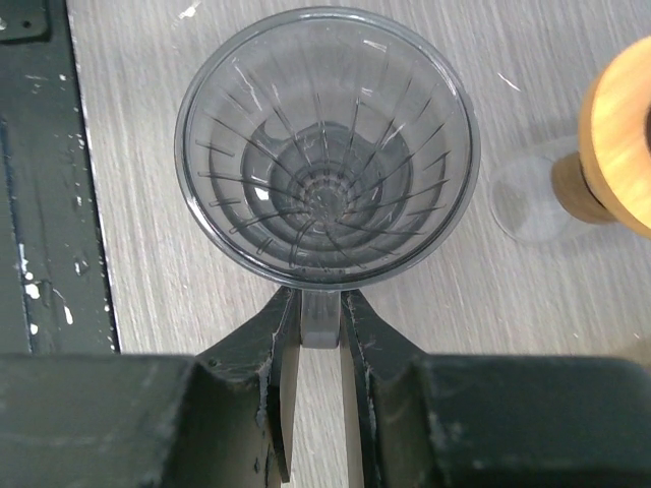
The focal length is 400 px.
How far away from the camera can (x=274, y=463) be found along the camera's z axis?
7.6cm

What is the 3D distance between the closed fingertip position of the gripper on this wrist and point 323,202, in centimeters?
5.1

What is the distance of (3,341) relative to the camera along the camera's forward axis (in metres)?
0.304

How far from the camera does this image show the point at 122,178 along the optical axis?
326mm

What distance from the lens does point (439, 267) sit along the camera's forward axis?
1.121ft

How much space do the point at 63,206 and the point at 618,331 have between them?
486 millimetres

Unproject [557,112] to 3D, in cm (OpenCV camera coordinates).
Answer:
(21.4, -12.2, 36.6)

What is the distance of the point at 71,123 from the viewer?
1.067 feet

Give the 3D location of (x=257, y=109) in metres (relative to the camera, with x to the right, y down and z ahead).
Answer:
(-0.028, -0.055, 0.161)

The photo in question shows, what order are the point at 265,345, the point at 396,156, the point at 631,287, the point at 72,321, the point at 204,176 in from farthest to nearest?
the point at 631,287, the point at 72,321, the point at 396,156, the point at 204,176, the point at 265,345

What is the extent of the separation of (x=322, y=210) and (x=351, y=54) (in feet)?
0.217

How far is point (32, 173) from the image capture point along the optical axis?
1.045 feet

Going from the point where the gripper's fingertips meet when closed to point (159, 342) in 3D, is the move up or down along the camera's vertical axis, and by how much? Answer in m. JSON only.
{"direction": "down", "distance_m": 0.061}

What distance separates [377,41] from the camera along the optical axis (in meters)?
0.150

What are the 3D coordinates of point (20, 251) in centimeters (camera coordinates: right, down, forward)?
(-24.3, 0.6, 31.2)

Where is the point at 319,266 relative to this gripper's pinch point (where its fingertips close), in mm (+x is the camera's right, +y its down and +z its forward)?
(0, -10, -11)

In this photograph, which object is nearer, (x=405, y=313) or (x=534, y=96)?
(x=405, y=313)

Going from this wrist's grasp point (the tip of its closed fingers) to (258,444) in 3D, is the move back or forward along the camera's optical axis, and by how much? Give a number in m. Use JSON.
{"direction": "back", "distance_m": 0.087}

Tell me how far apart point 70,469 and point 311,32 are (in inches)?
6.12

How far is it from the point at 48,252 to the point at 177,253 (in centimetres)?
10.1

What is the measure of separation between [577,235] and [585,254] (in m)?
0.019

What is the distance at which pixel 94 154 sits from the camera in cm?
32.5

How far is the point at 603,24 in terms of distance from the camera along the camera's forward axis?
37.8 centimetres

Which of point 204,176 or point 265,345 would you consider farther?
point 204,176

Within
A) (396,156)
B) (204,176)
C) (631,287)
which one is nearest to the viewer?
(204,176)

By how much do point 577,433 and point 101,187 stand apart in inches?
14.25

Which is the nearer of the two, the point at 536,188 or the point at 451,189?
the point at 451,189
